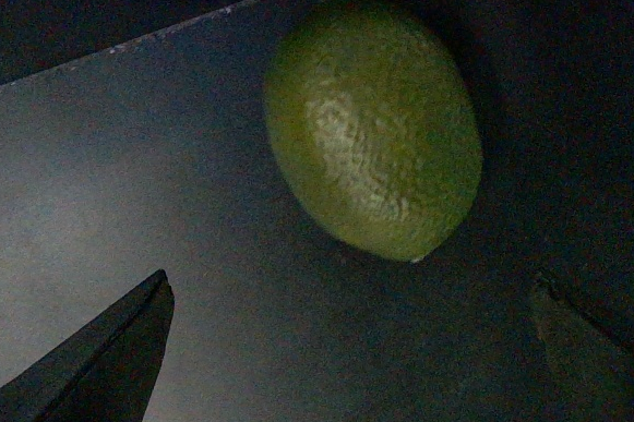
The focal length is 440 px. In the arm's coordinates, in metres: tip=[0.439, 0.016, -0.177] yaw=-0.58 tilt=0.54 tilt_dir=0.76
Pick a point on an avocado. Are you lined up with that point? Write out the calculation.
Avocado: pixel (372, 131)
Going straight down, the gripper lands at: (301, 242)
Gap right in the image ≈ 0.011 m
Gap up in the image ≈ 0.037 m
Image right, in the arm's axes = (cos(yaw), sin(yaw)) = (cos(-0.58), sin(-0.58)) = (0.836, -0.548)
Image up, in the arm's axes = (-sin(yaw), cos(yaw)) = (0.548, 0.836)
Move = gap right × image right + gap up × image up = 0.011 × (0.836, -0.548) + 0.037 × (0.548, 0.836) = (0.029, 0.025) m
Target = tip + move = (0.439, 0.016) + (0.029, 0.025) = (0.468, 0.041) m
Distance to move = √(0.029² + 0.025²) = 0.038 m
Lined up (within 0.02 m)? 0.038 ≥ 0.02, so no
